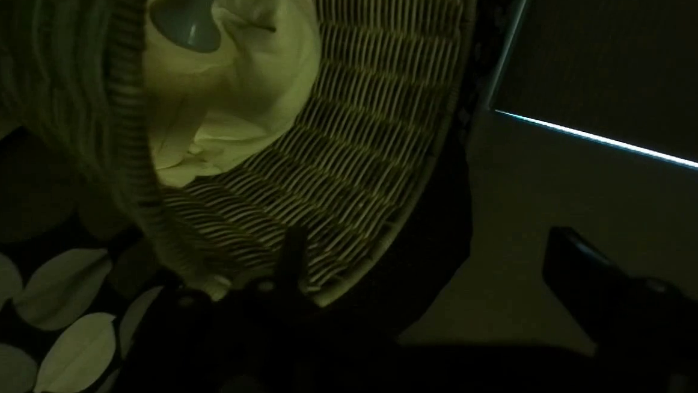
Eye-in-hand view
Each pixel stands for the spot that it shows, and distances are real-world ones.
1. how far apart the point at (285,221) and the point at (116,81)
18.1 cm.
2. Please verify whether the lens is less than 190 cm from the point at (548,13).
Yes.
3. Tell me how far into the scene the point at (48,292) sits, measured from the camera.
39.3 cm.
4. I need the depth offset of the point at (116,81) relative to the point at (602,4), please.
-63.8 cm.
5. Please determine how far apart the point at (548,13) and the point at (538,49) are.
6.4 cm.
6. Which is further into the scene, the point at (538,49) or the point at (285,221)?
The point at (538,49).
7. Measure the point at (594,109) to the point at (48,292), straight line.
84.8 cm.
